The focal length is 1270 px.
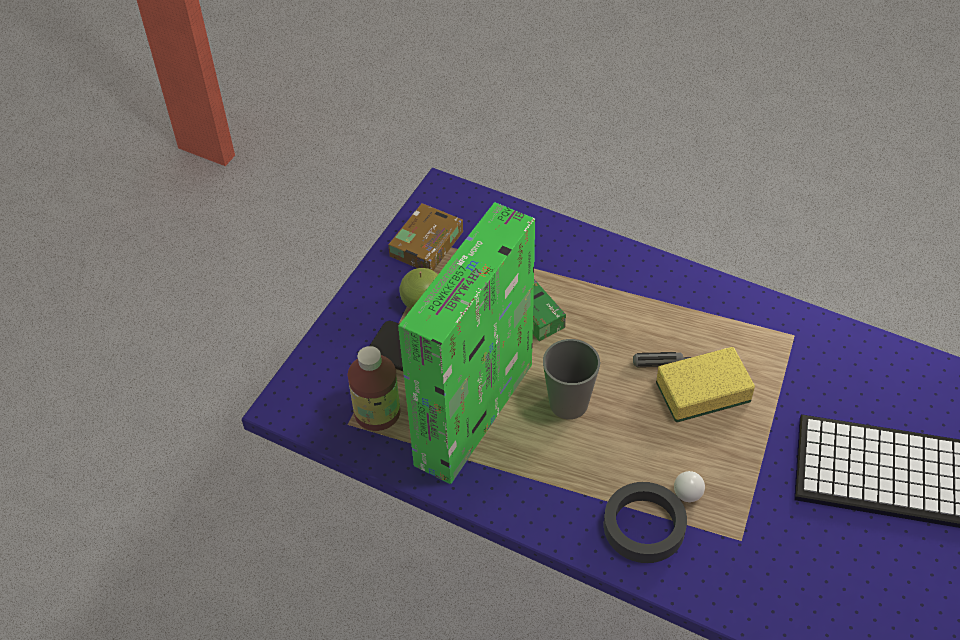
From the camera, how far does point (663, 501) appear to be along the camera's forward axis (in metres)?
1.64

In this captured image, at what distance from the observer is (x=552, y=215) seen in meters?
1.97

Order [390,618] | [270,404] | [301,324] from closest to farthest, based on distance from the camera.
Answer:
[270,404]
[390,618]
[301,324]

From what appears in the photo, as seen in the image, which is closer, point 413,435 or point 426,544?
point 413,435

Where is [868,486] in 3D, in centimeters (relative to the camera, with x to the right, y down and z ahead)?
(50.1, 21.5, 164.3)

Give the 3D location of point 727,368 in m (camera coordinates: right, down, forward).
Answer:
(0.338, 0.066, 1.739)

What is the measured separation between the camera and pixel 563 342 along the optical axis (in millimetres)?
1699

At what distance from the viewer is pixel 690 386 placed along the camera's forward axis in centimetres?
172.1

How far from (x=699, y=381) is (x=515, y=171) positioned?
4.984ft

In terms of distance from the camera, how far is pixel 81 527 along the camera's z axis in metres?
2.56

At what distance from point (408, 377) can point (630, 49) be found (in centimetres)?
212.9

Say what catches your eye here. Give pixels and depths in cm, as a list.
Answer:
- ball (689, 486): 162.4 cm
- sponge (704, 384): 172.3 cm

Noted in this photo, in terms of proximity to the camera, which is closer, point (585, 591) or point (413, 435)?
point (413, 435)

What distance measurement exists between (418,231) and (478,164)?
4.230 ft

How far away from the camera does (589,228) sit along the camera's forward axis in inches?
76.93

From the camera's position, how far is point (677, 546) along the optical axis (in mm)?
1599

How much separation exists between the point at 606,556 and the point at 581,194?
5.318 feet

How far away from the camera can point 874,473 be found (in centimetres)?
165.5
